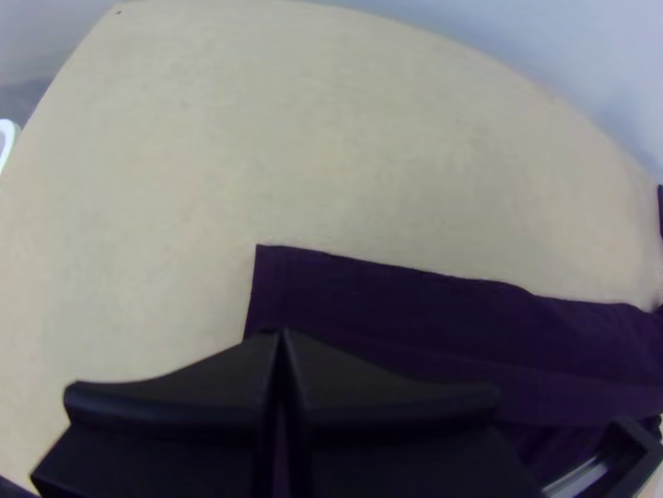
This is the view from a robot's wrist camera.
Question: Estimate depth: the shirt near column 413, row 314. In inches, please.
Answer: 8.0 in.

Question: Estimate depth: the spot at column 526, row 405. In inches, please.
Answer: 7.6 in.

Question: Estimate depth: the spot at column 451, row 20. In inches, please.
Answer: 12.3 in.

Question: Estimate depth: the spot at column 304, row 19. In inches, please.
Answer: 10.9 in.

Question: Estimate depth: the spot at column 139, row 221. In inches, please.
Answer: 7.4 in.

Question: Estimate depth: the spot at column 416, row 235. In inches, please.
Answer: 8.8 in.

